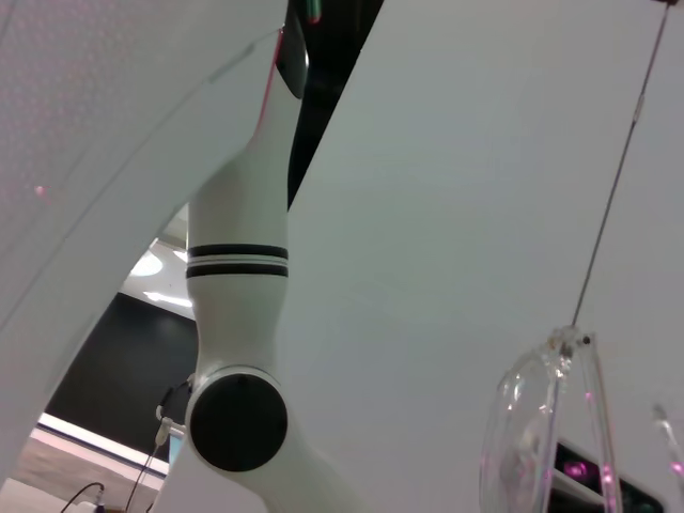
how much further back is the spot at <125, 306> compared to the spot at <441, 18>
(Unit: mm)
4283 mm

Need depth of the spot at <662, 84> from the camera. (Unit: mm)
915 mm

Range to the spot at <258, 127>? (Unit: mm)
410 mm

Estimate how far from the lens the spot at <368, 220> is. (Unit: mm)
848 mm

